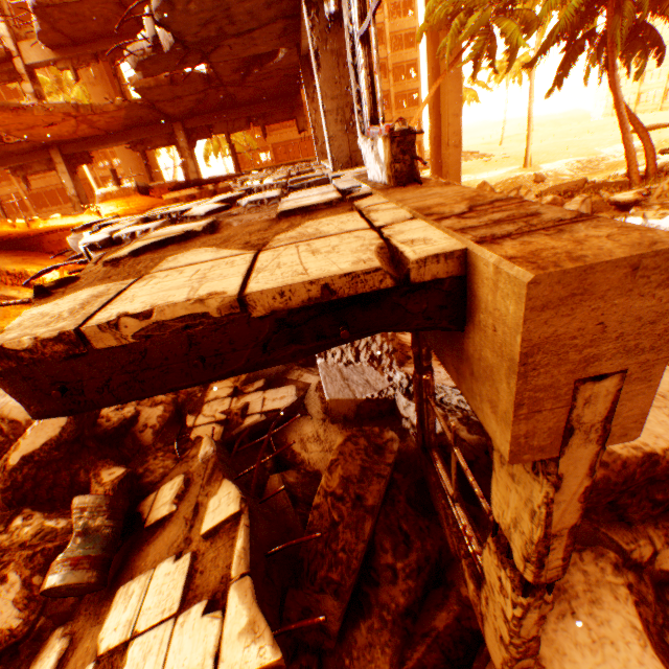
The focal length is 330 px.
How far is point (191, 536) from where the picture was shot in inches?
127

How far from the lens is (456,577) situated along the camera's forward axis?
3357 millimetres

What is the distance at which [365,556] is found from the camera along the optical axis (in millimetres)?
3373

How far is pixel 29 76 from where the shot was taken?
1259 centimetres

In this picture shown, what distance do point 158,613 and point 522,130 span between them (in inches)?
3753

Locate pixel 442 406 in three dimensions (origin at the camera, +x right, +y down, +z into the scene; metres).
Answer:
(1.41, 0.93, 4.36)

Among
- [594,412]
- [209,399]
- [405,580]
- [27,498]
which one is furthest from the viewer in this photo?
[209,399]

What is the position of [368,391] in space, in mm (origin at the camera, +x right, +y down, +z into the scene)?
(485, 814, 4777)

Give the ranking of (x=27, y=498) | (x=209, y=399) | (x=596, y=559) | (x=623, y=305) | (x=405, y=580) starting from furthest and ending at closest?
1. (x=209, y=399)
2. (x=27, y=498)
3. (x=405, y=580)
4. (x=596, y=559)
5. (x=623, y=305)

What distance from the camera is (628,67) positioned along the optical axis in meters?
18.9

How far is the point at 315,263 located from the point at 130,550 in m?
4.27

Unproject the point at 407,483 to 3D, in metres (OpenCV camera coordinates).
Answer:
(0.85, 1.74, 3.90)

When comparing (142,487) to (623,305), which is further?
(142,487)

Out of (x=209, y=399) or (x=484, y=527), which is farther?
(x=209, y=399)

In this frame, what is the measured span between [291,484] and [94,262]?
3.47 meters

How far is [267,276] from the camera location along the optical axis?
1.22 meters

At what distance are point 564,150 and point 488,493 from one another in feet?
148

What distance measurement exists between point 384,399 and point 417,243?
12.5 ft

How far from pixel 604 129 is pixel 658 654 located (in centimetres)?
7237

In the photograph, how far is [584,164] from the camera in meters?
29.4

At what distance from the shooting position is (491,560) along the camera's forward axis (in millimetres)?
1970

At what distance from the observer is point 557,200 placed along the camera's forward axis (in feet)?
39.2

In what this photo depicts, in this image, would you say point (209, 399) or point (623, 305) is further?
point (209, 399)
